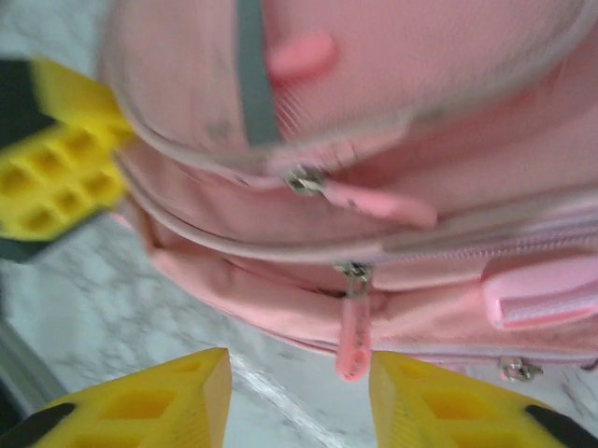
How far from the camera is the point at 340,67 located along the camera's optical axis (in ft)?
0.356

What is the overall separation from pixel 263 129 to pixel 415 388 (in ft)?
0.252

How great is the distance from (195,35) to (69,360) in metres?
0.295

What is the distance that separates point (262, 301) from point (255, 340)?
12.0 cm

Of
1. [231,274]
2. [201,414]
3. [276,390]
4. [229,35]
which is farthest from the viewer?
[276,390]

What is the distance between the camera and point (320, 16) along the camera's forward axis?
0.117 meters

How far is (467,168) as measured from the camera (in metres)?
0.102

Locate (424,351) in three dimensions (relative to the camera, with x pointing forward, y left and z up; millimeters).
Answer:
(142, -49, -48)

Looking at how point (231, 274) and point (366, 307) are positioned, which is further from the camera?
point (231, 274)

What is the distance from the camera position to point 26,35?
0.398 m

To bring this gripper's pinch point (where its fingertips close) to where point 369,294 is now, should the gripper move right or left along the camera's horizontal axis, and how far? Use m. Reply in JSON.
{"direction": "right", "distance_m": 0.024}

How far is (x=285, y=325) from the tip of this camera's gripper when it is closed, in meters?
0.046

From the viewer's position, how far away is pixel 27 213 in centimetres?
12.7

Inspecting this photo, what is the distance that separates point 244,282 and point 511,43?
0.114m

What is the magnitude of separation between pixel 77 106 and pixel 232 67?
55mm

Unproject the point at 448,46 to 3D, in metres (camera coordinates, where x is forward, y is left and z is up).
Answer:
(0.100, -0.041, 0.050)

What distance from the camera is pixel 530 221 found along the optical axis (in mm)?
93

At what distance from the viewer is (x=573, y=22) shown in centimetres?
9.1

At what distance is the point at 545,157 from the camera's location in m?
0.095

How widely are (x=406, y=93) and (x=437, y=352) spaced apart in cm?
9.7

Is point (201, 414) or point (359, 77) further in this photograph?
point (359, 77)

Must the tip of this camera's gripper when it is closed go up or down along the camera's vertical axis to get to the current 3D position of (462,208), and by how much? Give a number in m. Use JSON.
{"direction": "up", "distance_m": 0.041}

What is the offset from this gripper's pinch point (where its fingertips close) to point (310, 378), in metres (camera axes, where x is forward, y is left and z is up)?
(0.137, -0.007, -0.059)

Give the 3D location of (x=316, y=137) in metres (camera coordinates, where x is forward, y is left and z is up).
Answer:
(0.100, -0.005, 0.024)

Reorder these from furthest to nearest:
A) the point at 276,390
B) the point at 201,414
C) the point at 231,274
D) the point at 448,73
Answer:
the point at 276,390 > the point at 231,274 > the point at 448,73 > the point at 201,414

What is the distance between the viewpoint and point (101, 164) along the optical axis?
0.137 meters

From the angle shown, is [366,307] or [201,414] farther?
[366,307]
